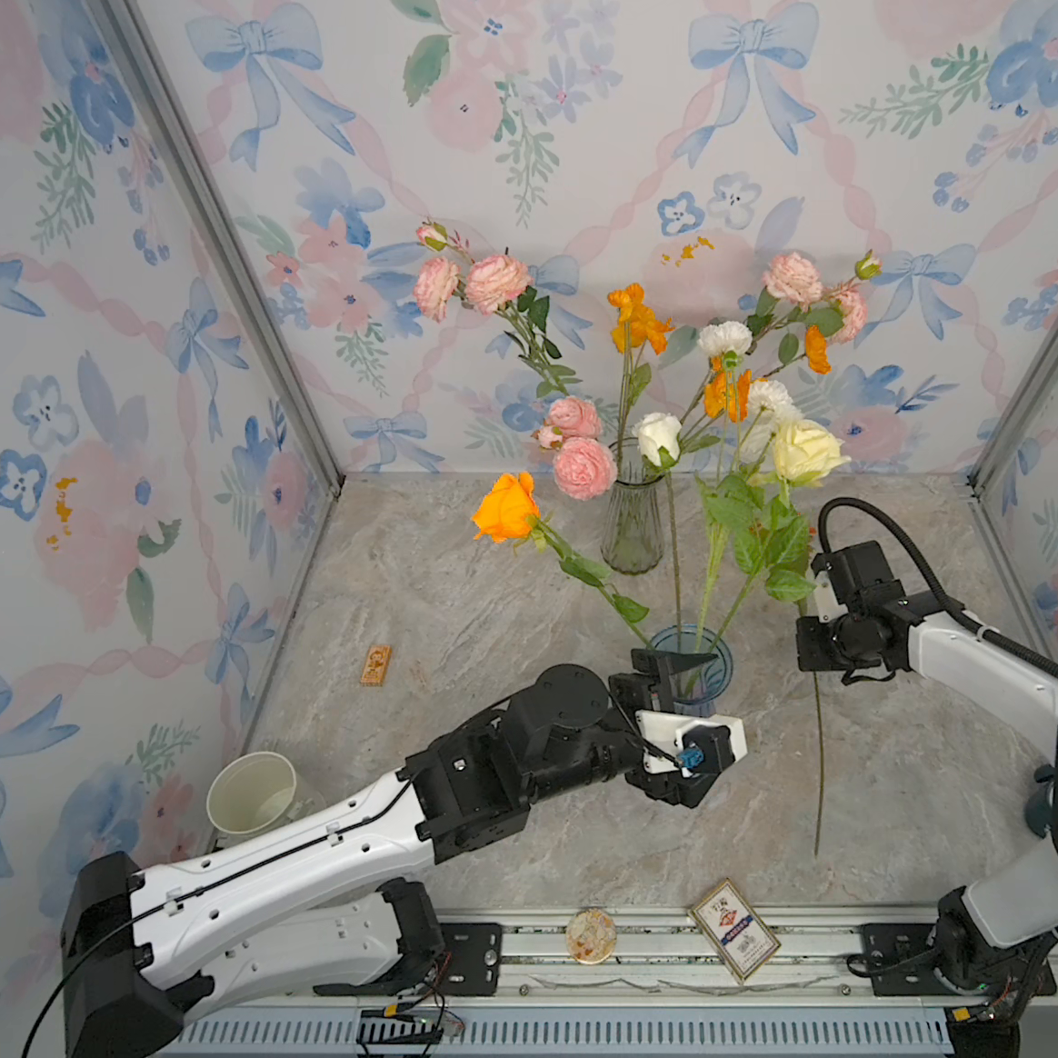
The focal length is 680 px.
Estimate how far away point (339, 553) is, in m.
1.132
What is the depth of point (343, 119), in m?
0.824
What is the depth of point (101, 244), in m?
0.776
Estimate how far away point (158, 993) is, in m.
0.431
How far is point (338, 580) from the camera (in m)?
1.094
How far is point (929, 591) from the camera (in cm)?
64.7
